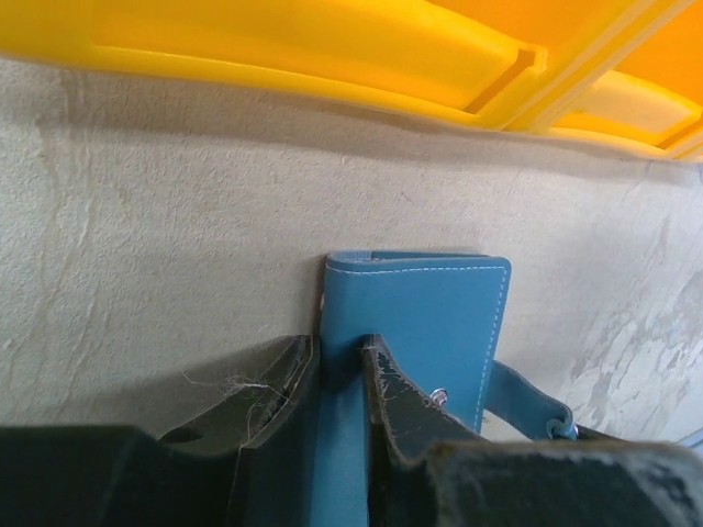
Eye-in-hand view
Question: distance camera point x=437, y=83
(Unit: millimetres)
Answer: Approximately 112 millimetres.

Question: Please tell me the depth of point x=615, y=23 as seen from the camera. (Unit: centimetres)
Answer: Approximately 10.2 centimetres.

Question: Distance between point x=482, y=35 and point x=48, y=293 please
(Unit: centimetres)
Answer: Approximately 11.3 centimetres.

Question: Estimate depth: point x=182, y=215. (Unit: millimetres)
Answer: Approximately 121 millimetres.

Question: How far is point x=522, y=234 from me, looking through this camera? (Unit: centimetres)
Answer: Approximately 20.8 centimetres.

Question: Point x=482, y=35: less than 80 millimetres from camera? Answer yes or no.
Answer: No.

